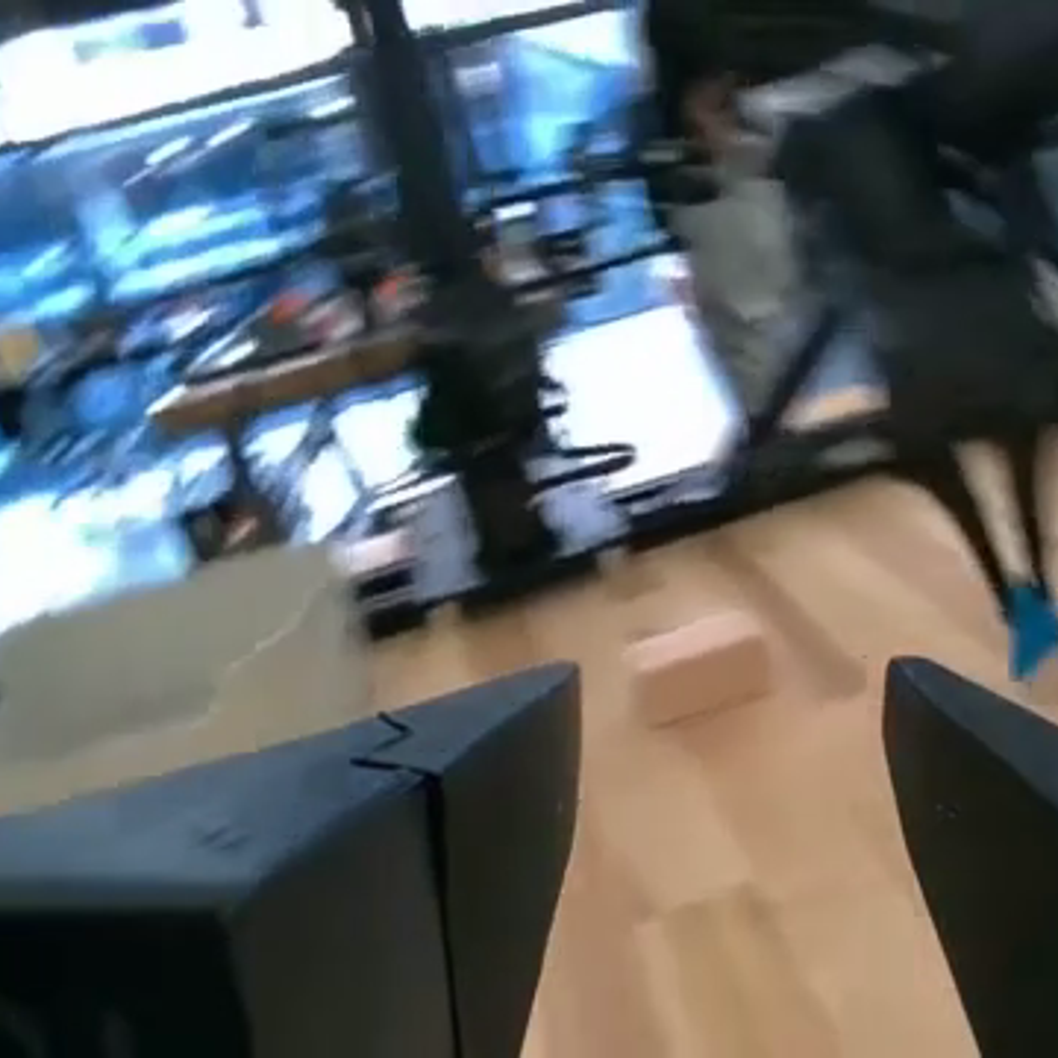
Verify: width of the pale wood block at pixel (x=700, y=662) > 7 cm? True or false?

false

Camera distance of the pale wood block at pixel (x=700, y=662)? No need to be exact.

Looks like 0.42 m.

